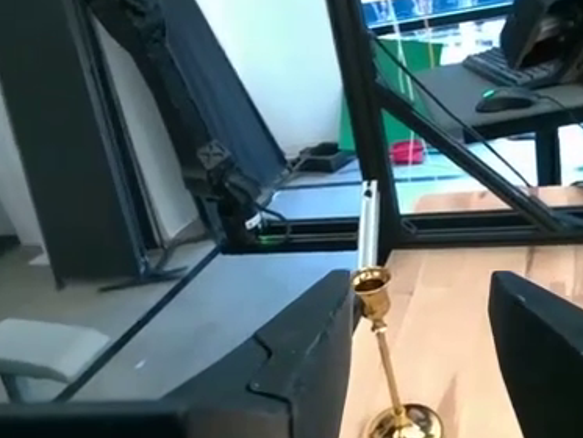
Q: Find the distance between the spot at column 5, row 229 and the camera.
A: 3.52 meters
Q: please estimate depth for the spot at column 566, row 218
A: 0.61 meters
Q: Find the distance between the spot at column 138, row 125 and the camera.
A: 2.82 meters
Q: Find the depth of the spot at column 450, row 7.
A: 3.17 meters
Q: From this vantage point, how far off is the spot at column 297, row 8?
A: 3.26 meters
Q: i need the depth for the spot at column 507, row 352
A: 0.09 meters
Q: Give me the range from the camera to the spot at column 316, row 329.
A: 0.08 meters
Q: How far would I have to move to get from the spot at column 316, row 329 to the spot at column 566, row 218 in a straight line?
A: 0.64 meters
